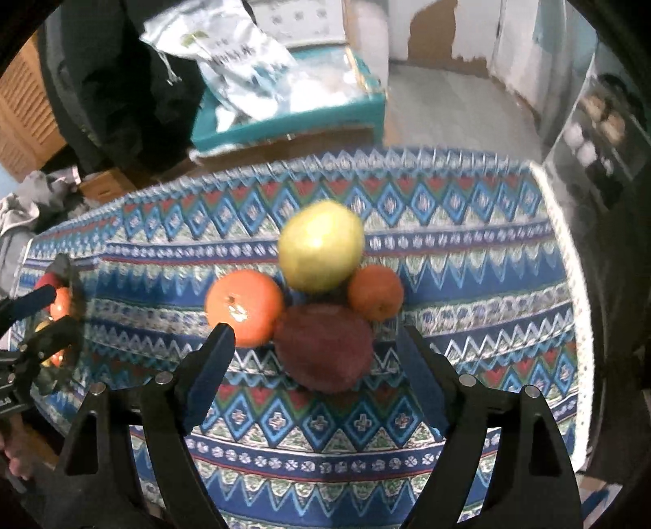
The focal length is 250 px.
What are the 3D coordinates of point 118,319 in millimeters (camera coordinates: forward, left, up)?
(225, 232, -67)

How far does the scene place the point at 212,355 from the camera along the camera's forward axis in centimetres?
8.9

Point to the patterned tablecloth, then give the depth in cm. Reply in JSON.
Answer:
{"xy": [468, 285], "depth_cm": 20.9}

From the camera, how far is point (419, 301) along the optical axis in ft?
0.703

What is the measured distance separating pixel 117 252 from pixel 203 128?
0.969ft

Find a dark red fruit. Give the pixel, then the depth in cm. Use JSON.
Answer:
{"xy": [324, 348], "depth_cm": 15.2}

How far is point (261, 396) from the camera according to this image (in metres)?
0.199

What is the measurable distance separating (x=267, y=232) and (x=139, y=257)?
171 millimetres

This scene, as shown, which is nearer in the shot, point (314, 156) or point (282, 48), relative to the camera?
point (314, 156)

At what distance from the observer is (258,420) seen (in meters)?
0.188

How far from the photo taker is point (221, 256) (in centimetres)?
25.6

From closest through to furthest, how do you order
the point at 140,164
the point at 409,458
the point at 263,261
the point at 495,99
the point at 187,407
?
the point at 187,407, the point at 409,458, the point at 263,261, the point at 140,164, the point at 495,99

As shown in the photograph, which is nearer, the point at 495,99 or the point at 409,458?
the point at 409,458

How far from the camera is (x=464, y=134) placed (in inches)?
30.33

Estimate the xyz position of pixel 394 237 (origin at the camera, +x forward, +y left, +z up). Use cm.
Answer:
(24.0, -7.9, 2.6)

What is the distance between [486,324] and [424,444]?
122 mm

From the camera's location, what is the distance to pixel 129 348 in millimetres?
216

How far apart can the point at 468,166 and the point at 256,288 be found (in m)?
0.263

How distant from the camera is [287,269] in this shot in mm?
198

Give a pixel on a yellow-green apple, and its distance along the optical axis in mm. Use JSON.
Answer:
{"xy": [322, 246], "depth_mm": 186}
